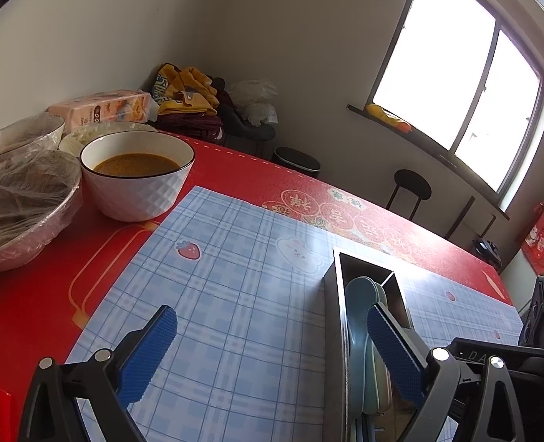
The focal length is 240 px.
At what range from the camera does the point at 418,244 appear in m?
0.46

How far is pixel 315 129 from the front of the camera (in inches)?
44.57

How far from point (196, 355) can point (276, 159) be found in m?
0.97

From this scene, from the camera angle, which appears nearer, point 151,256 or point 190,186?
point 151,256

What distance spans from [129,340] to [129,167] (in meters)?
0.27

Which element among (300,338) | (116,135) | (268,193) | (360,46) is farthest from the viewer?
(360,46)

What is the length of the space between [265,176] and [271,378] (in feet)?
1.22

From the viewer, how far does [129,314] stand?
0.532 feet

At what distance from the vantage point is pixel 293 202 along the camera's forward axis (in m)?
0.41

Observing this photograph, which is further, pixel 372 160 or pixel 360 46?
pixel 372 160

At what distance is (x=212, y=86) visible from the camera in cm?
83.7

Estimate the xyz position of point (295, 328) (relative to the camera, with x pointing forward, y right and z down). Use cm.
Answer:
(20.7, 2.2, 10.2)

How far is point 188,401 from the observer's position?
12.4 cm

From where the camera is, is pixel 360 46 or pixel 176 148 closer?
pixel 176 148

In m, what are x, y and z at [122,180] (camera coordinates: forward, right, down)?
(0.191, -0.141, -0.041)

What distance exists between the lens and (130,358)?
0.196 feet

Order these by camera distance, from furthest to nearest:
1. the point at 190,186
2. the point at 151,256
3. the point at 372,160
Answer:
the point at 372,160 > the point at 190,186 > the point at 151,256

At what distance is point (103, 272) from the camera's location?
181 millimetres

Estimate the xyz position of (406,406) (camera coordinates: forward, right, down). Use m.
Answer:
(0.142, 0.127, 0.169)

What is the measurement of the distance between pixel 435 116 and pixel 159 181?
154.0 cm

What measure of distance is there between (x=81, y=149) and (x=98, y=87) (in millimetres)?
303

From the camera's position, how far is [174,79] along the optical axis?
69.0 centimetres

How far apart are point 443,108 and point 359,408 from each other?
1.60 meters
